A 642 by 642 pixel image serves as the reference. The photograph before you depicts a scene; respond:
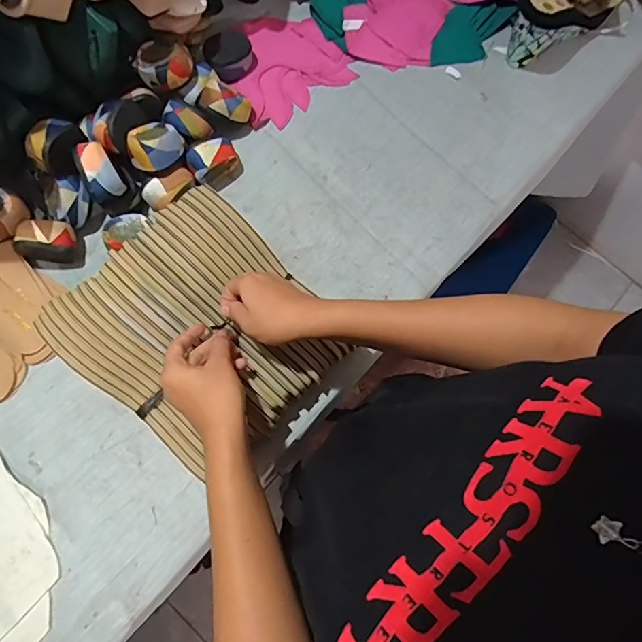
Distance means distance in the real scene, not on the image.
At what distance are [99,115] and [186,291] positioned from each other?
229 mm

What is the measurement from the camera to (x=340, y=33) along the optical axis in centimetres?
63.4

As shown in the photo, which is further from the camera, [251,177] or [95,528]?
[251,177]

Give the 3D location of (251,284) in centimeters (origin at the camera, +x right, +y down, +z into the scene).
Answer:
(-6.4, -3.3, 43.0)

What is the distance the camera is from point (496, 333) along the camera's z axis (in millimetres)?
363

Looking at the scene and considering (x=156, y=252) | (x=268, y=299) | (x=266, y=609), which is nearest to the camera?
(x=266, y=609)

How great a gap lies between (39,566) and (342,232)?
49.4cm

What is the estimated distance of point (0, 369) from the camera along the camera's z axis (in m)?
0.53

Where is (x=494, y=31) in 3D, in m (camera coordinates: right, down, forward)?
(0.243, -0.405, 0.653)

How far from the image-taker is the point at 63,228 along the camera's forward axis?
539 millimetres

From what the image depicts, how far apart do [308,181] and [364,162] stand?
78 mm

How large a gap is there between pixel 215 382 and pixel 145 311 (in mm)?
125

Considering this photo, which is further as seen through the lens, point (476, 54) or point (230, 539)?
point (476, 54)

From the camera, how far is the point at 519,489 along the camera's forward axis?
19.1 centimetres

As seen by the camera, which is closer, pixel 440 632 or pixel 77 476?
pixel 440 632

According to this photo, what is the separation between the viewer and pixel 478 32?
25.72 inches

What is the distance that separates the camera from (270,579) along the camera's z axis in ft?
1.09

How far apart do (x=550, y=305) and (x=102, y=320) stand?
1.333 ft

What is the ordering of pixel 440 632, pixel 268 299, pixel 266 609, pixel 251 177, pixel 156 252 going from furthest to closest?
pixel 251 177, pixel 156 252, pixel 268 299, pixel 266 609, pixel 440 632

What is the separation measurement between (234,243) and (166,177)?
140 millimetres

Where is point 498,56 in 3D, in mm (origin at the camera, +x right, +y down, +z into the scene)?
(247, -368, 649)

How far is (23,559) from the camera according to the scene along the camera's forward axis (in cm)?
48.1

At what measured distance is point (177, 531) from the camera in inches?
19.40
